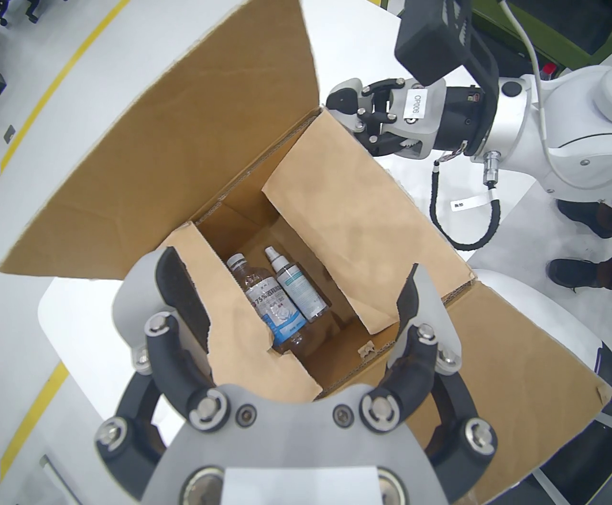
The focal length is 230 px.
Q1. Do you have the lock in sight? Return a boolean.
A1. false

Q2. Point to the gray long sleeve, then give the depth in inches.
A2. The camera can't see the gray long sleeve from here.

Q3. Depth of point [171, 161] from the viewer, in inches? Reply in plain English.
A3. I'd say 7.1 inches.

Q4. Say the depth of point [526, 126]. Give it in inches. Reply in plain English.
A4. Its depth is about 6.5 inches.

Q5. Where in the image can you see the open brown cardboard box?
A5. [358, 205]

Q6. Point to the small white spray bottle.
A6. [296, 287]

